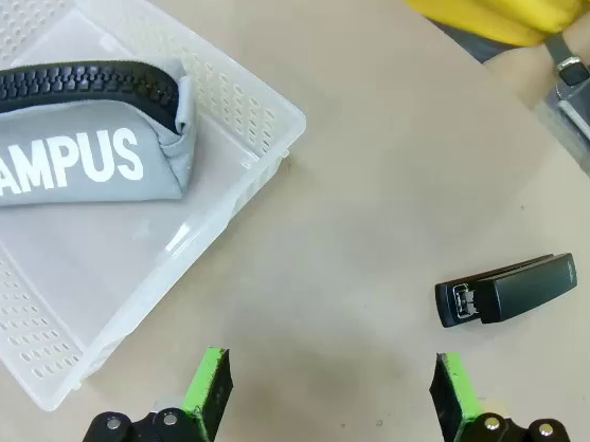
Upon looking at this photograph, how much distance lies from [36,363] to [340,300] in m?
0.192

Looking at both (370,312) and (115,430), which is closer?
(115,430)

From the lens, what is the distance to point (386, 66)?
0.283 m

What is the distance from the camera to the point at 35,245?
0.834 feet

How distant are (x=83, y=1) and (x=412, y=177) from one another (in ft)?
0.997

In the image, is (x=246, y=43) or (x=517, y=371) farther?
(x=246, y=43)

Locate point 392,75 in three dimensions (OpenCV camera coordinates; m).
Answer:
(0.075, -0.114, 0.281)

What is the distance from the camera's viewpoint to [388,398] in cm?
22.5

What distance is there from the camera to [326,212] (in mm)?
255

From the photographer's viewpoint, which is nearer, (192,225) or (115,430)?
(115,430)

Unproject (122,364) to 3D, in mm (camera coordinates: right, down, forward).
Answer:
(-120, 97, 235)

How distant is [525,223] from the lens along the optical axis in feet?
0.821

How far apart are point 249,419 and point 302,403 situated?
0.118ft

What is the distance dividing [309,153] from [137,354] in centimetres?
18.3

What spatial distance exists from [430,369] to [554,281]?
0.326 ft

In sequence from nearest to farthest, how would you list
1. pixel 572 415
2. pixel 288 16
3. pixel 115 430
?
pixel 115 430 → pixel 572 415 → pixel 288 16

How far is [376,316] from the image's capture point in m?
0.238

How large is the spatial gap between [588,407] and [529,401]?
0.066 m

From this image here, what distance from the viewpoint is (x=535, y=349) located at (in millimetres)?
228

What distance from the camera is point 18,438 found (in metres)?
0.224

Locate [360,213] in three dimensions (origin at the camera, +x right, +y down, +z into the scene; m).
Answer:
(0.044, -0.006, 0.254)

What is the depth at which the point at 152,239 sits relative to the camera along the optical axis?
256 millimetres

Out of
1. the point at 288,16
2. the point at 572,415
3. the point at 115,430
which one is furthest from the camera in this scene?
the point at 288,16
